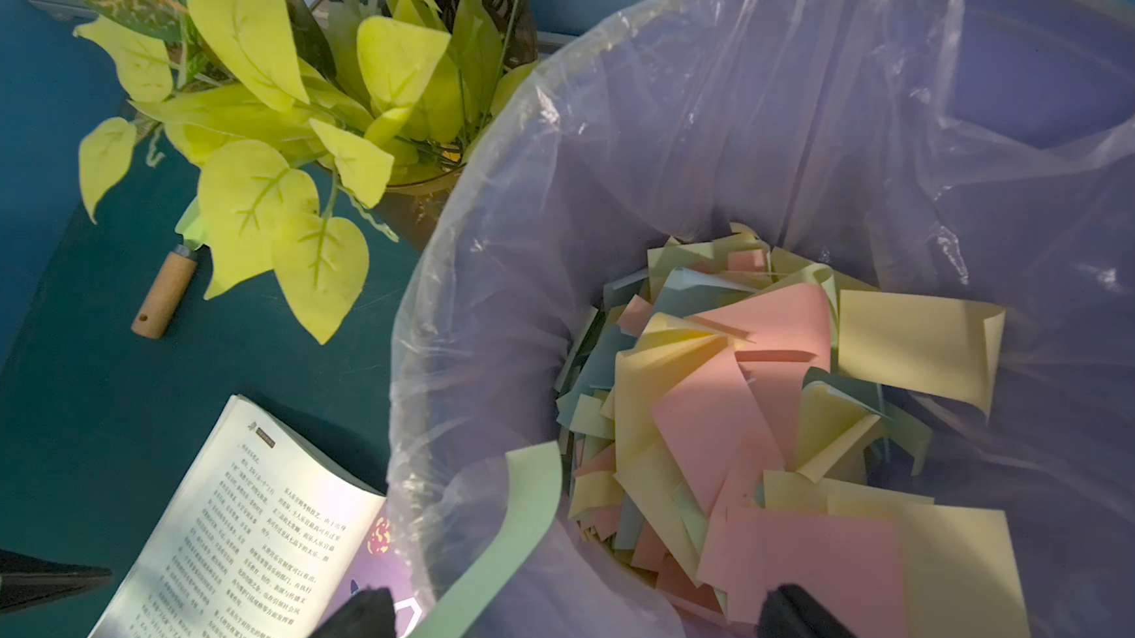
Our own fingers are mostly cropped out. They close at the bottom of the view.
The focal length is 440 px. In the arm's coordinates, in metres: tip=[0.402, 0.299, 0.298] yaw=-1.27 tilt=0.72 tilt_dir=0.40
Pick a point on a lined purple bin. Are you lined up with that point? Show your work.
Lined purple bin: at (619, 169)
Going straight down, the gripper lands at: (575, 606)
Error right in the picture ≈ 0.015 m
Error up in the picture ≈ 0.140 m
Picture right, in the arm's axes = (cos(yaw), sin(yaw)) = (cos(-1.27), sin(-1.27)) = (0.296, -0.955)
Picture up, in the arm's axes = (-sin(yaw), cos(yaw)) = (0.955, 0.296)
Move = error right × picture right + error up × picture up = 0.015 × (0.296, -0.955) + 0.140 × (0.955, 0.296) = (0.138, 0.027) m
Target = tip + move = (0.402, 0.299) + (0.138, 0.027) = (0.540, 0.326) m
Length of the move = √(0.138² + 0.027²) = 0.141 m
Lined up (within 0.02 m)? 0.141 ≥ 0.02, so no
